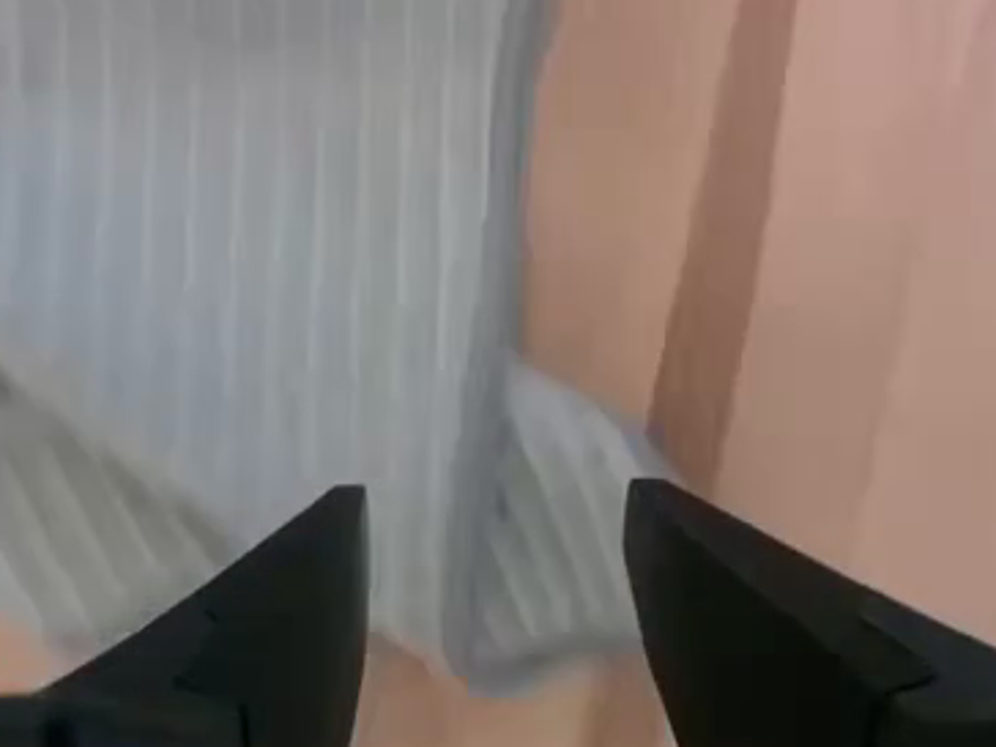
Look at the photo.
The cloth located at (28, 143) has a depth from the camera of 160 millimeters.
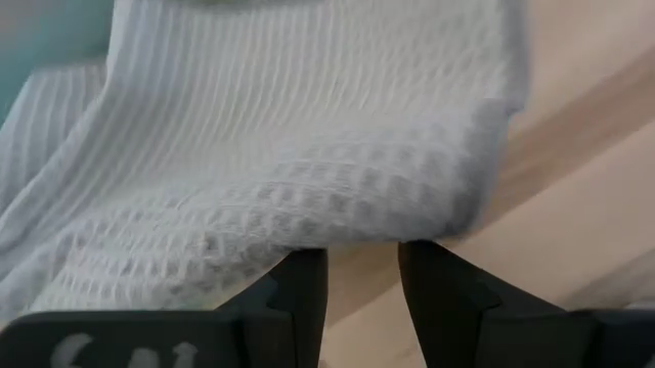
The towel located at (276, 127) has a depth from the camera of 178 millimeters.
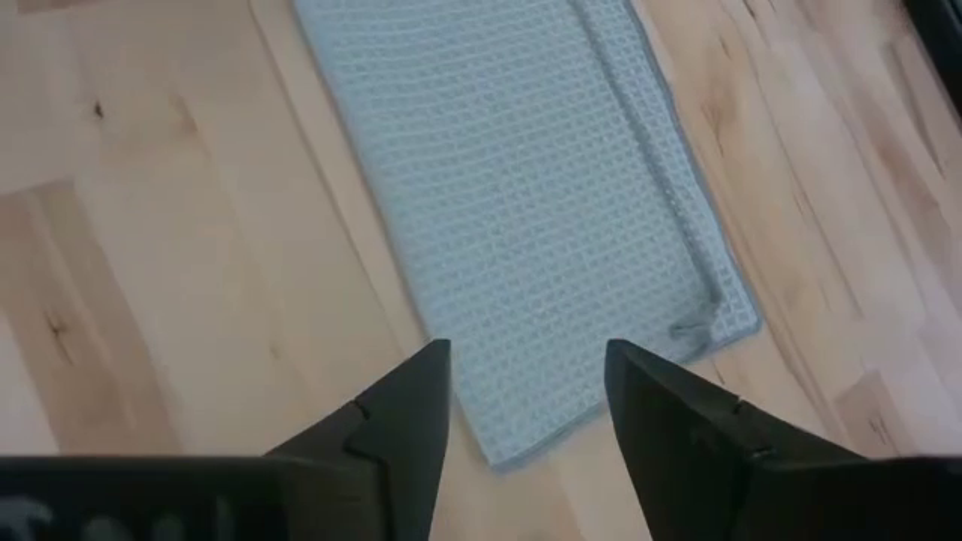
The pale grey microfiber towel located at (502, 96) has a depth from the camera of 262 millimeters.
